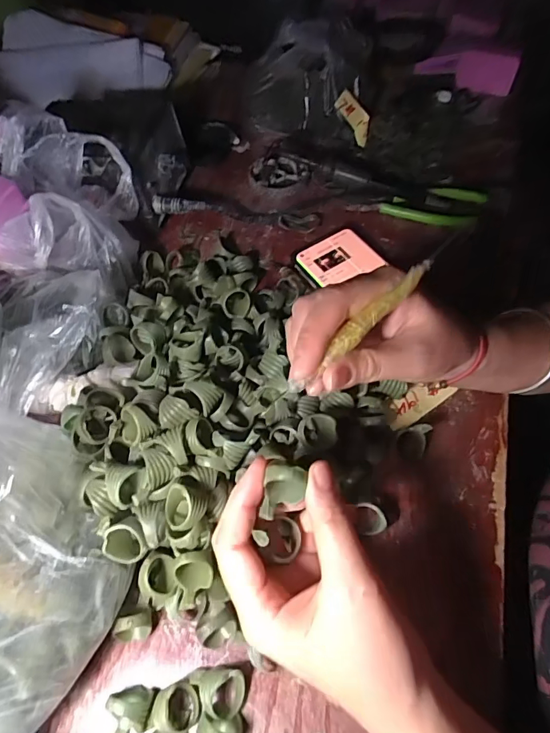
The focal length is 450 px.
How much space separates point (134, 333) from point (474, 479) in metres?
0.289

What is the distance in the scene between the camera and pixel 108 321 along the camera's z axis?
0.386 metres

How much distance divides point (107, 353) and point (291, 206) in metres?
0.275

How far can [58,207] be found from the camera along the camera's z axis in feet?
1.135

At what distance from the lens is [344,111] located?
1.821ft

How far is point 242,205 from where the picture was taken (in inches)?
20.57

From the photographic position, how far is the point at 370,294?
9.64 inches

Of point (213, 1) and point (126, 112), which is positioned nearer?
point (126, 112)

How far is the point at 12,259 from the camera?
0.369m

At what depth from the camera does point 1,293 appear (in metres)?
0.378

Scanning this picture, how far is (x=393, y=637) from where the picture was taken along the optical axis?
201mm

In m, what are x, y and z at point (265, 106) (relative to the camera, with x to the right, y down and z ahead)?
(-0.012, -0.326, 0.558)

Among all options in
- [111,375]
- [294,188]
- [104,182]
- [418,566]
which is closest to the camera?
[418,566]

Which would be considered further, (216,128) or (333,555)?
(216,128)

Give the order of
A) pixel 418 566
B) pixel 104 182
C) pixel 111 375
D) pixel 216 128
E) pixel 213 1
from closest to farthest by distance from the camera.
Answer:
pixel 418 566 → pixel 111 375 → pixel 104 182 → pixel 216 128 → pixel 213 1

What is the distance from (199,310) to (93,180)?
0.556 ft

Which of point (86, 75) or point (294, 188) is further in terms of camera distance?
point (86, 75)

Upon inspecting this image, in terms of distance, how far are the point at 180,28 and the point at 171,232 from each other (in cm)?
40.2

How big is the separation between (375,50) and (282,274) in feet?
1.362

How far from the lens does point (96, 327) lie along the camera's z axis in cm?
36.0

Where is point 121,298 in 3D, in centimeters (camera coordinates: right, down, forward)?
(-14.3, -6.3, 41.5)

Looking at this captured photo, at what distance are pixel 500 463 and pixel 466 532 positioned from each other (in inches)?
2.46

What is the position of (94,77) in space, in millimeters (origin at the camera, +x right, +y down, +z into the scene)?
(-230, -367, 565)
